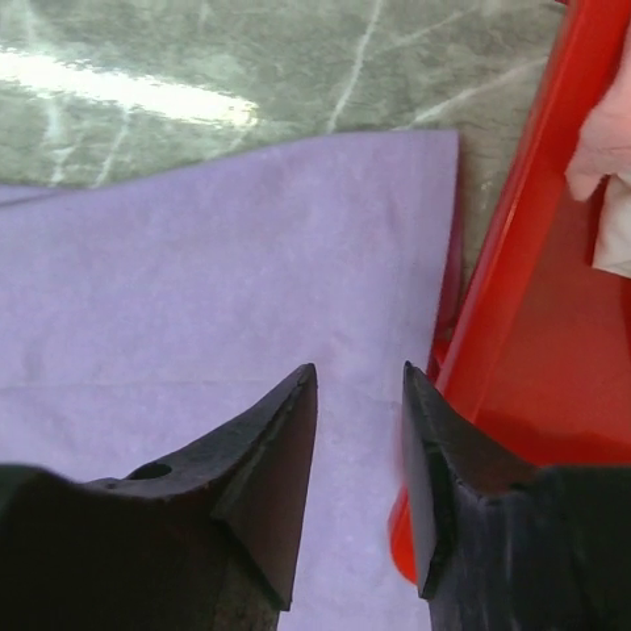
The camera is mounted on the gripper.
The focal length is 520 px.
the red tray at pixel (525, 263) lateral position vs fingertips (centimetres; positive means right): +5
tool tip to the red tray at pixel (525, 263) along axis (centimetres): 3
